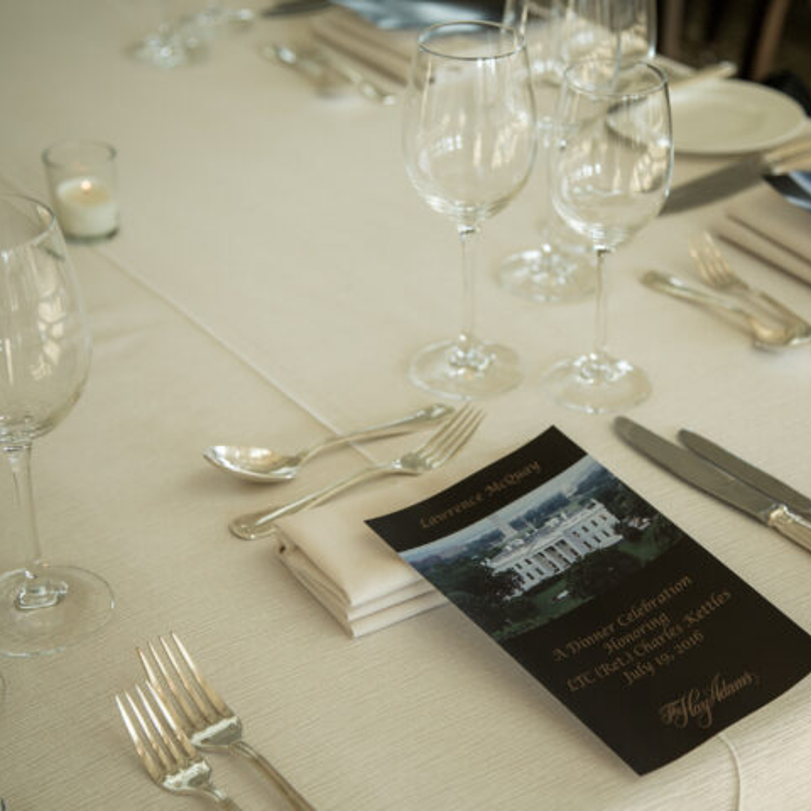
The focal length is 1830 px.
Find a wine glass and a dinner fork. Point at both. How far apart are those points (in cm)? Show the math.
Wine glass: at (467, 171), depth ≈ 96.6 cm
Dinner fork: at (394, 467), depth ≈ 94.0 cm
Difference in the image plane ≈ 16.0 cm
Depth difference = 96.6 − 94.0 = 2.6 cm
Total distance = √(difference in the image plane² + depth difference²) = √(16.0² + 2.6²) = 16.2 cm
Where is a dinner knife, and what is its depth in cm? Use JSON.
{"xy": [774, 516], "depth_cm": 90.9}
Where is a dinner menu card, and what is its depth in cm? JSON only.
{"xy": [604, 600], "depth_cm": 84.9}
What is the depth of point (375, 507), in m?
0.894
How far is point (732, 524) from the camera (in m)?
0.911
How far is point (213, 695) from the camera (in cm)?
80.7
